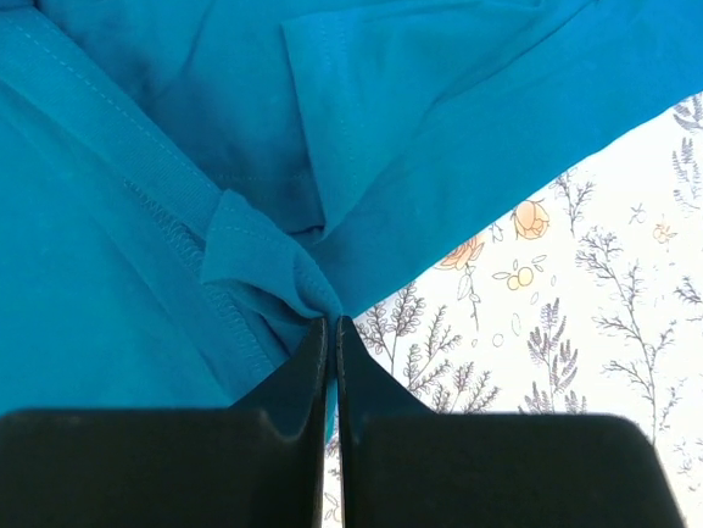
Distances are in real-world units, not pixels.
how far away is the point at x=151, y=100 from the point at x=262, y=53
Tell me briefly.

Approximately 1.7 inches.

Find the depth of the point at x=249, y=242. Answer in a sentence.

The point at x=249, y=242 sits about 5.4 inches away.

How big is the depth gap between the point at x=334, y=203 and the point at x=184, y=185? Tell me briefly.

Around 1.3 inches deeper.

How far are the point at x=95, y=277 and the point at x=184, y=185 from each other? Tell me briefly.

Roughly 2.1 inches.

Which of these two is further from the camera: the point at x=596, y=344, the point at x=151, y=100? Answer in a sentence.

The point at x=596, y=344 is the more distant one.

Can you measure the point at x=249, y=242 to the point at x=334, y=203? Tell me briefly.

Somewhere around 2.1 inches.

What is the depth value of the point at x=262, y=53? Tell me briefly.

Approximately 6.8 inches.

